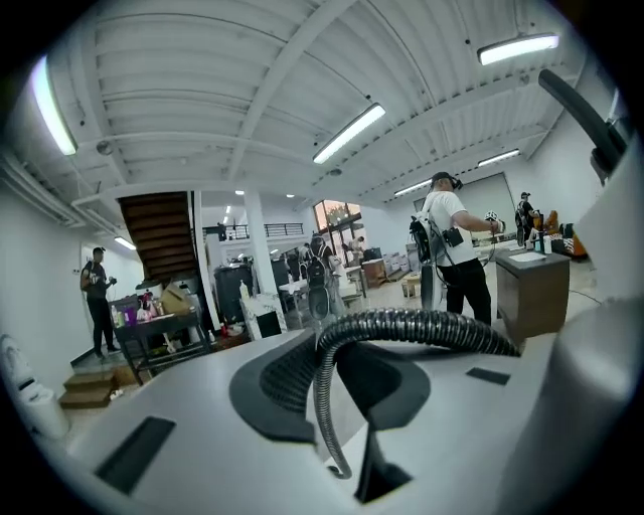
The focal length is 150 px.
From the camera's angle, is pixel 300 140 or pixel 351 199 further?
pixel 351 199

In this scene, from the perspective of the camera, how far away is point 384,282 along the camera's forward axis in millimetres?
4358

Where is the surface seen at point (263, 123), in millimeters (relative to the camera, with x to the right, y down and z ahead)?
(-699, -1591, 1394)

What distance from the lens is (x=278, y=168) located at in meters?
2.381

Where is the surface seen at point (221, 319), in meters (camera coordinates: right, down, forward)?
(-1.566, 0.991, 2.028)

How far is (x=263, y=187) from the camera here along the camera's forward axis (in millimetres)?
2518

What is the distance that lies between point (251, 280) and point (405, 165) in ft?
13.157

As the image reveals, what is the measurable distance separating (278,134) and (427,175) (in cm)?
393.4

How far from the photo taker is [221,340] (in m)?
1.699

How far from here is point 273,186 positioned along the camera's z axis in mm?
2646

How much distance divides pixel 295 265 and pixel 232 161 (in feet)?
8.354

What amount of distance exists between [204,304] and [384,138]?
411.1cm

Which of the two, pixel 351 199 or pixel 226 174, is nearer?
pixel 226 174

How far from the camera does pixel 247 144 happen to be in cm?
148.9

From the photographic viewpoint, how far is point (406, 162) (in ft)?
9.281

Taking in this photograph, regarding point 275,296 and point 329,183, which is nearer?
point 275,296

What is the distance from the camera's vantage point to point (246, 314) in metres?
1.731
